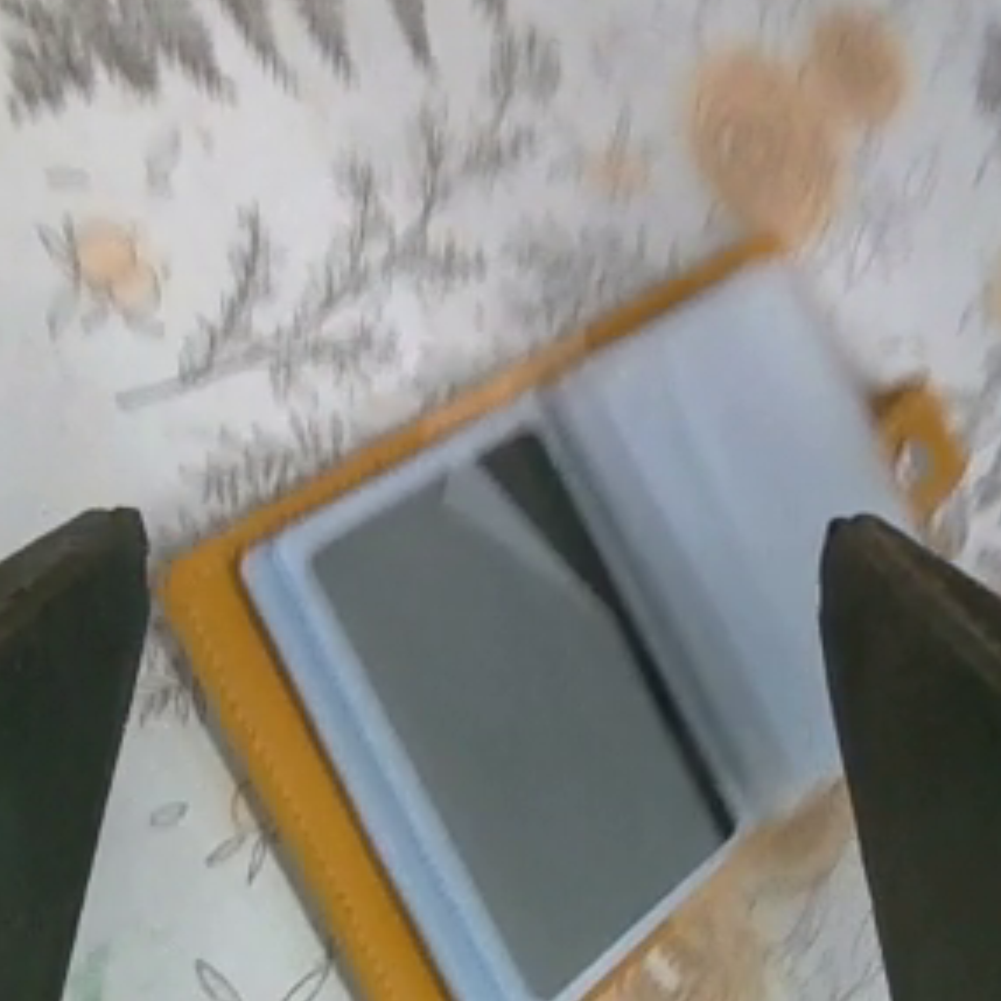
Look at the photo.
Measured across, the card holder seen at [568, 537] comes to 10 cm.
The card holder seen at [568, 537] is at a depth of 27 cm.
